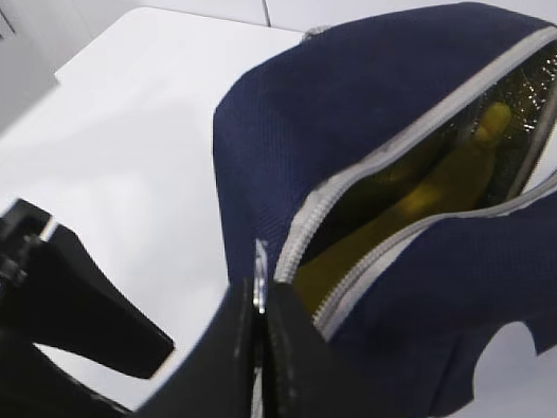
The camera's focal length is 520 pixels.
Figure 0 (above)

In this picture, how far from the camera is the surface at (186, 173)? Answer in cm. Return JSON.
{"result_cm": 53.1}
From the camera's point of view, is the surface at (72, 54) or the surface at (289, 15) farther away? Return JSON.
{"result": "surface at (72, 54)"}
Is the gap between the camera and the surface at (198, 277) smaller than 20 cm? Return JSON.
{"result": false}
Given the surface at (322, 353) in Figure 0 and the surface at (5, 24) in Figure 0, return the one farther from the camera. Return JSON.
{"result": "surface at (5, 24) in Figure 0"}
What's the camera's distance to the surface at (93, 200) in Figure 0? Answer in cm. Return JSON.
{"result_cm": 52.2}
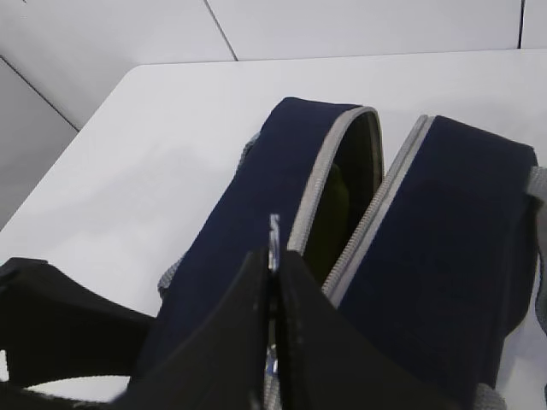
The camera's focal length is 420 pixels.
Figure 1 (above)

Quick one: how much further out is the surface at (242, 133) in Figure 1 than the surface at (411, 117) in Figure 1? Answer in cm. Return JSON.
{"result_cm": 9.0}
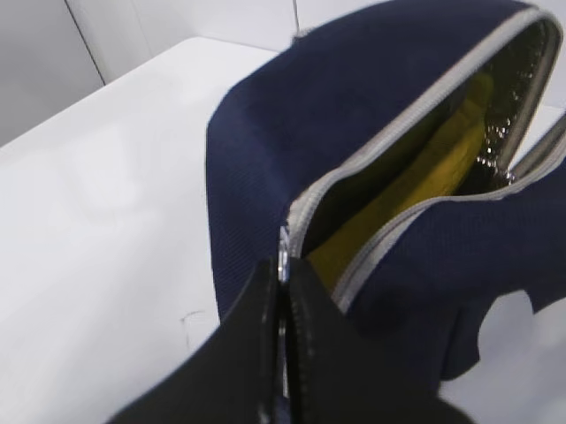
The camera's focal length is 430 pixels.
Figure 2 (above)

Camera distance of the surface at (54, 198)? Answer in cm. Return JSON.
{"result_cm": 48.0}
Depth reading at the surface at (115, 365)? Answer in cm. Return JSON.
{"result_cm": 32.5}
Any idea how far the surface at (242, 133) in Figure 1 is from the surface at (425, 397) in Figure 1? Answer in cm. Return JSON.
{"result_cm": 53.7}
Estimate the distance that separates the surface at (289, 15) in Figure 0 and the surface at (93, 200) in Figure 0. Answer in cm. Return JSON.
{"result_cm": 33.8}
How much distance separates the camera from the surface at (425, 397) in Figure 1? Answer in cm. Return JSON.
{"result_cm": 5.7}
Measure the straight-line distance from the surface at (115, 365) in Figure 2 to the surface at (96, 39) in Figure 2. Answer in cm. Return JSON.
{"result_cm": 95.9}
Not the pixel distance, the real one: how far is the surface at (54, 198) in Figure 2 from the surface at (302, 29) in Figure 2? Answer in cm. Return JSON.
{"result_cm": 42.2}
